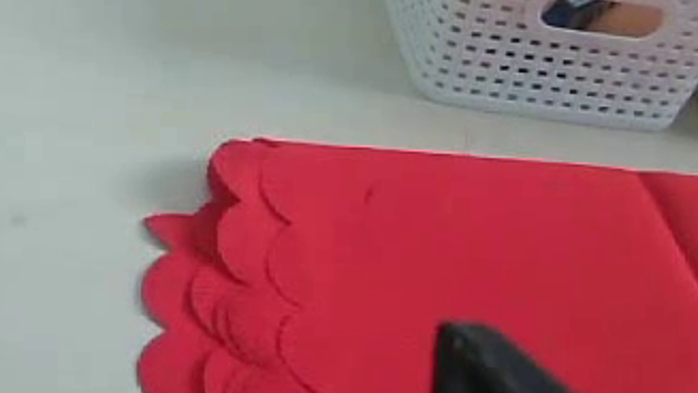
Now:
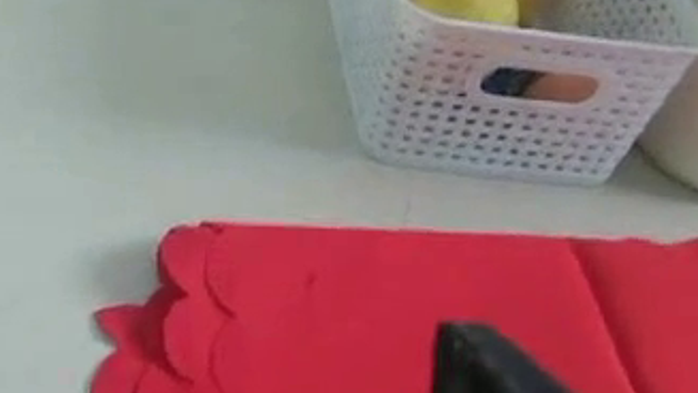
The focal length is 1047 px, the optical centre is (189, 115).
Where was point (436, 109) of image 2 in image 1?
[494, 43]
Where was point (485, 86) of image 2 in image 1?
[546, 17]
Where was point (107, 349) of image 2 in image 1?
[158, 251]
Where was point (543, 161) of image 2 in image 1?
[603, 103]
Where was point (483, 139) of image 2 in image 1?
[542, 77]
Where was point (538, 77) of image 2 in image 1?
[602, 10]
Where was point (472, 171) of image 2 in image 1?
[530, 112]
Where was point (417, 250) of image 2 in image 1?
[478, 174]
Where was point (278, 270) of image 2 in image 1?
[335, 183]
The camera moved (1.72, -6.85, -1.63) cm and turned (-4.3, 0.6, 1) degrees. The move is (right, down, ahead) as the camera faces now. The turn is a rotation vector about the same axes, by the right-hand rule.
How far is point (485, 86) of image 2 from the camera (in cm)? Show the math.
In image 1: (546, 17)
Lens distortion: small
Without the rotation = (546, 17) rotated by (4.3, -0.6, -1) degrees = (535, -69)
Shift in y = -69 - 86 = -155 px
Pixels from centre = -69 - 115 = -184 px
Depth = (focal length * move down - pixels from centre * move ahead) / shift = (1047 * (-6.85) - (-184) * (-1.63)) / (-155) = (-7171.95 - 299.92) / (-155) = -7471.87 / (-155) = 48.2 cm
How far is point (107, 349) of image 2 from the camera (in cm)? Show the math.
In image 1: (158, 251)
Lens distortion: small
Without the rotation = (158, 251) rotated by (4.3, -0.6, -1) degrees = (149, 172)
Shift in y = 172 - 349 = -177 px
Pixels from centre = 172 - 115 = 57 px
Depth = (focal length * move down - pixels from centre * move ahead) / shift = (1047 * (-6.85) - 57 * (-1.63)) / (-177) = (-7171.95 - (-92.91)) / (-177) = -7079.04 / (-177) = 40.0 cm
